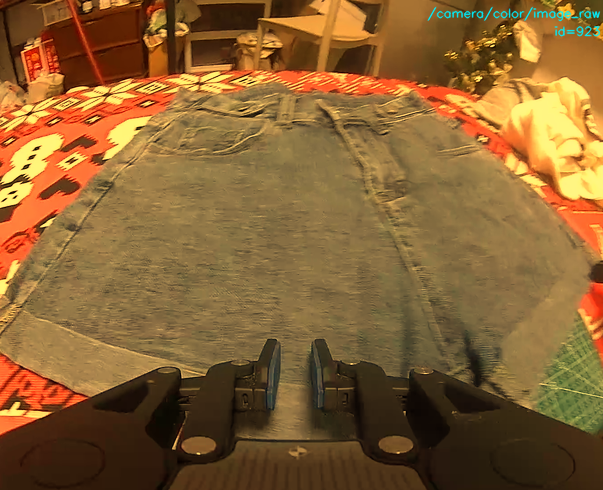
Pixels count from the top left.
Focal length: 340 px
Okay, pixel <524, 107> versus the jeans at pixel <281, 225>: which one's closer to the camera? Looks like the jeans at pixel <281, 225>.
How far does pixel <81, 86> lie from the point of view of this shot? Somewhere near 51.2 inches.
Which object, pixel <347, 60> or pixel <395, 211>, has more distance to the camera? pixel <347, 60>
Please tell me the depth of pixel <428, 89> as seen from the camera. Somewhere near 20.1 inches.
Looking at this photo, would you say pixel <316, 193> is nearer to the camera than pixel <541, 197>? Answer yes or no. Yes.
